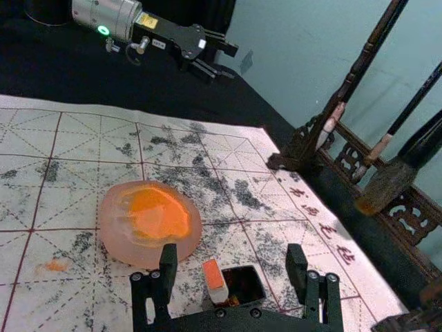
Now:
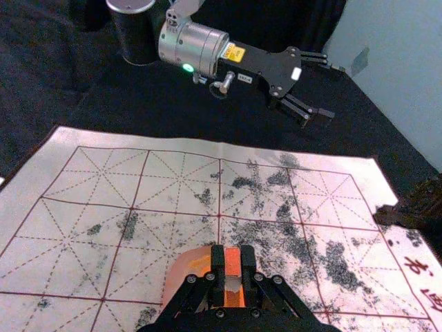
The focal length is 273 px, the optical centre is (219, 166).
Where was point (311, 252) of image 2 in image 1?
[223, 186]
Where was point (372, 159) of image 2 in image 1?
[261, 128]
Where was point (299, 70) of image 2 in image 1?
[204, 41]
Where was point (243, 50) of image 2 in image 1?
[156, 20]
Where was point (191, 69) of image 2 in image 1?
[107, 32]
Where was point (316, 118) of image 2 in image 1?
[220, 79]
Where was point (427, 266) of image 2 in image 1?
[304, 192]
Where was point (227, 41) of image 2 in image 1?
[141, 10]
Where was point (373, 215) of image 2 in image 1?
[266, 163]
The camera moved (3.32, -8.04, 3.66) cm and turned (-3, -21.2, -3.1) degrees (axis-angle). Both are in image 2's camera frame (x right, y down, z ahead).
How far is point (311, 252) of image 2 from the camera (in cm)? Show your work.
In image 1: (223, 186)
Lens distortion: small
Corrected for the turn = (223, 186) rotated by (3, 21.2, 3.1) degrees = (329, 176)
Disparity in y = 176 - 252 = -76 px
Pixels from centre = 176 - 166 = 10 px
Depth = (focal length · move down - pixels from centre · move ahead) / disparity = (273 · (-8.04) - 10 · 3.66) / (-76) = (-2194.92 - 36.6) / (-76) = -2231.52 / (-76) = 29.4 cm
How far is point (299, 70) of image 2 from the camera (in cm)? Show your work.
In image 1: (204, 41)
Lens distortion: small
Corrected for the turn = (204, 41) rotated by (3, 21.2, 3.1) degrees = (317, 18)
Disparity in y = 18 - 70 = -52 px
Pixels from centre = 18 - 166 = -148 px
Depth = (focal length · move down - pixels from centre · move ahead) / disparity = (273 · (-8.04) - (-148) · 3.66) / (-52) = (-2194.92 - (-541.68)) / (-52) = -1653.24 / (-52) = 31.8 cm
